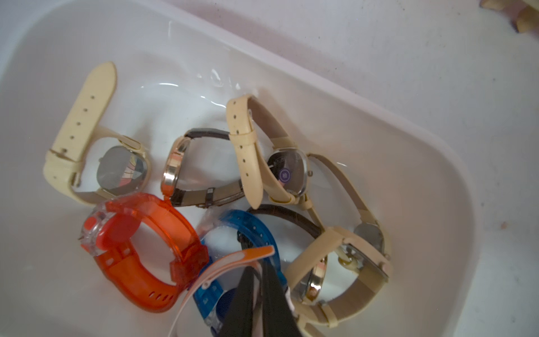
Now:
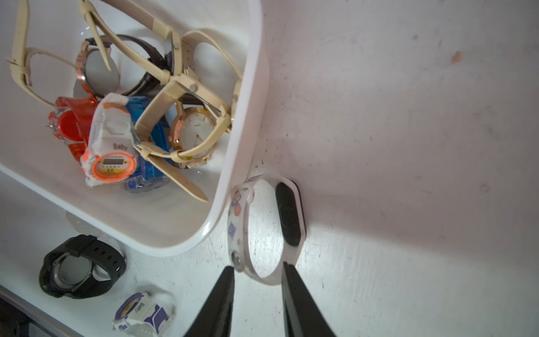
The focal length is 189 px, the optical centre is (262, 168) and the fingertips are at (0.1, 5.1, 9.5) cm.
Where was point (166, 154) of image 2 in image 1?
[321, 322]
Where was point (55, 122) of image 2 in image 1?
[98, 231]
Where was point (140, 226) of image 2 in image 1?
out of view
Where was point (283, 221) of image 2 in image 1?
out of view
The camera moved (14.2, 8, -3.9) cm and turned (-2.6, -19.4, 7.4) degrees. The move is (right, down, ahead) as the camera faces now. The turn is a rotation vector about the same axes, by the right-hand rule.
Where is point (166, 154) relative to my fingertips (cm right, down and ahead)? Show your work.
Same point in image 1: (321, 322)
Lens distortion: small
Without the rotation = (321, 322) rotated by (2.6, 19.4, -7.4) degrees = (423, 323)
Disparity in x = 423 − 166 = 257 px
Pixels from centre = 423 − 262 = 161 px
Depth = (focal length × move right − pixels from centre × move ahead) / disparity = (189 × 14.2 − 161 × (-3.9)) / 257 = (2683.8 − (-627.9)) / 257 = 3311.7 / 257 = 12.9 cm
Right of the camera = (x − centre x) × depth / focal length = (166 − 262) × 12.9 / 189 = -6.6 cm
Down from the camera = (y − centre y) × depth / focal length = (154 − 168) × 12.9 / 189 = -1.0 cm
From the fingertips = (right, down, depth) − fingertips = (-6.6, -1.0, 12.9) − (0.1, 5.1, 9.5) = (-6.7, -6.1, 3.4) cm
If I closed now, would that point be between the fingertips? no
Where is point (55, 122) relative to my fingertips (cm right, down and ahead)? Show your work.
Same point in image 1: (98, 231)
Lens distortion: small
Without the rotation = (98, 231) rotated by (2.6, 19.4, -7.4) degrees = (195, 224)
Disparity in x = 195 − 55 = 140 px
Pixels from centre = 195 − 262 = -67 px
Depth = (focal length × move right − pixels from centre × move ahead) / disparity = (189 × 14.2 − (-67) × (-3.9)) / 140 = (2683.8 − 261.3) / 140 = 2422.5 / 140 = 17.3 cm
Right of the camera ≈ -19.0 cm
Down from the camera ≈ -3.9 cm
From the fingertips = (right, down, depth) − fingertips = (-19.0, -3.9, 17.3) − (0.1, 5.1, 9.5) = (-19.1, -9.0, 7.8) cm
If I closed now, would that point be between the fingertips? no
